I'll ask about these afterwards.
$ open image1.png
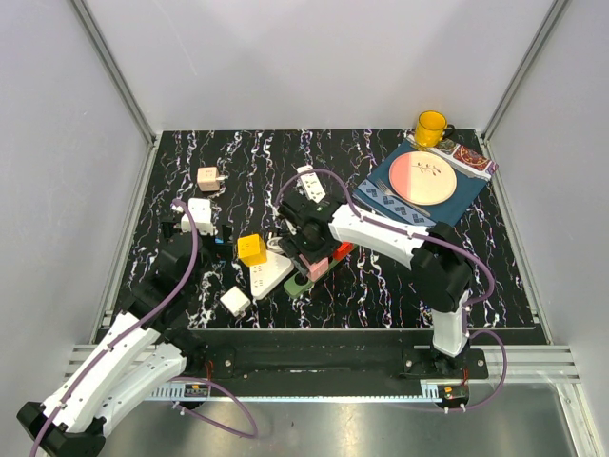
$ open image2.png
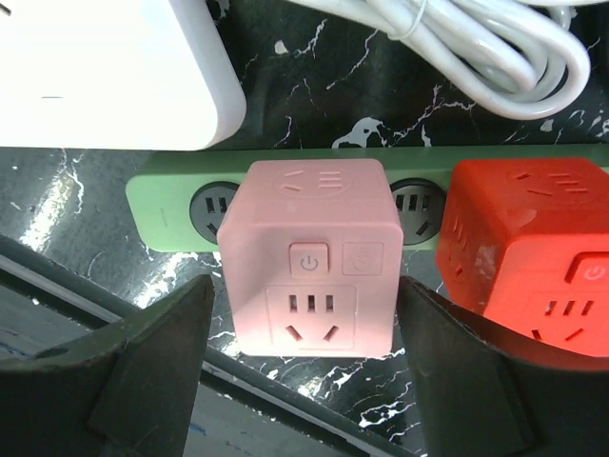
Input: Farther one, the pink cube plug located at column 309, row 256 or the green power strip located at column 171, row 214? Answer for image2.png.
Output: As for the pink cube plug located at column 309, row 256 and the green power strip located at column 171, row 214, the farther away is the green power strip.
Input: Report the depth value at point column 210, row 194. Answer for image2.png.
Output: Point column 210, row 194 is at a depth of 6.9 inches.
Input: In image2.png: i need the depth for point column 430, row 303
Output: The camera is separated from point column 430, row 303 by 4.2 inches.
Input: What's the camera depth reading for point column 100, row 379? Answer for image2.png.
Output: The z-distance from the camera to point column 100, row 379 is 2.7 inches.
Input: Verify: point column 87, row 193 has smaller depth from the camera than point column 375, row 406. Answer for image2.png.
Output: Yes
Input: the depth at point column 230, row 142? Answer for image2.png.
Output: In camera coordinates, point column 230, row 142 has a depth of 7.6 inches.
